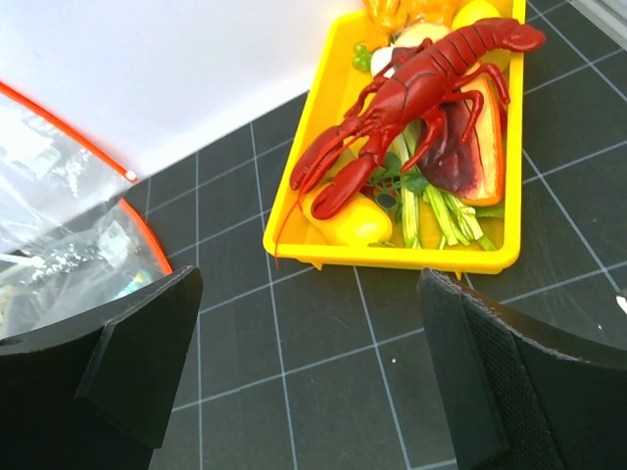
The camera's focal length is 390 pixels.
### Must the yellow tray at pixel column 392, row 257 travel right to line up horizontally with the gripper, which stays where it is? True or false?
false

### If the robot moves its gripper to the left, does the gripper head away from the lobster at pixel column 411, row 98? True or false?
true

### Which direction on screen, down or up, brings the yellow tray at pixel column 392, row 257 to the lobster at pixel column 411, row 98?
up

### Is a 80 mm forward movement of the gripper going to undershoot the yellow tray at pixel column 392, row 257 with the fingertips? True or false?
true

